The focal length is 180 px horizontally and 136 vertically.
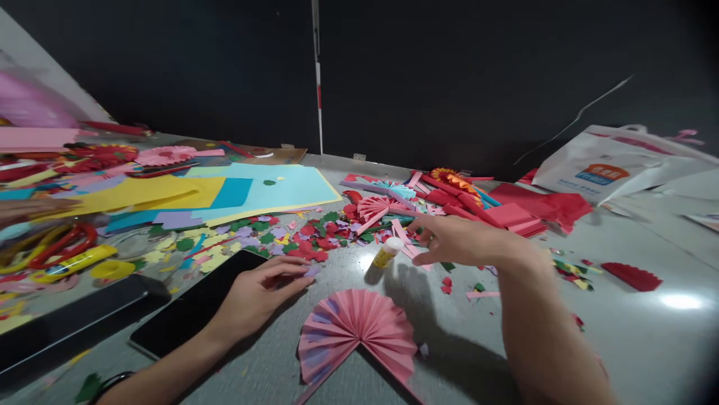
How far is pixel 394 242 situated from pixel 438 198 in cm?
31.3

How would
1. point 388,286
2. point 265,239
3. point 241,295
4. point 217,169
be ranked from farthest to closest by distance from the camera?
point 217,169 > point 265,239 > point 388,286 > point 241,295

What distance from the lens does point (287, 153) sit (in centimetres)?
63.4

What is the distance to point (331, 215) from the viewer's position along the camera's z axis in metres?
0.417

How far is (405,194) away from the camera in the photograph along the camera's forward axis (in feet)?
1.550

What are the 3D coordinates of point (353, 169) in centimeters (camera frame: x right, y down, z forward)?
(-3.1, -15.5, 63.7)

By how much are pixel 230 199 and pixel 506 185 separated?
945 mm

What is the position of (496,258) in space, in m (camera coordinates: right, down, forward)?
(0.125, 0.071, 0.164)

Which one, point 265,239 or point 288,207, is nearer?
point 265,239

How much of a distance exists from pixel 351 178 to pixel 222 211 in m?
0.355

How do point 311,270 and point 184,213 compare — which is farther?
point 184,213

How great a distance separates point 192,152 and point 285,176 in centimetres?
33.5

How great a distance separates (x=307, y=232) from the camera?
369 millimetres

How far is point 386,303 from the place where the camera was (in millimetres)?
279

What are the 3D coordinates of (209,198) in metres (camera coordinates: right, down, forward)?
(-0.366, -0.011, 0.422)

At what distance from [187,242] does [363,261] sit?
0.337m

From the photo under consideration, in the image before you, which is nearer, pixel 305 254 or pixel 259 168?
pixel 305 254

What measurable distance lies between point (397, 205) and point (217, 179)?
0.493 m

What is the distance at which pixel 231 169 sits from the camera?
52.6cm

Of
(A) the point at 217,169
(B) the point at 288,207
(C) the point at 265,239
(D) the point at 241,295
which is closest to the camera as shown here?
(D) the point at 241,295

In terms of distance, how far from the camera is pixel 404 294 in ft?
0.995

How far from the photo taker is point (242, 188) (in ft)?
1.500

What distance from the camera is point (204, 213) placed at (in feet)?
1.264
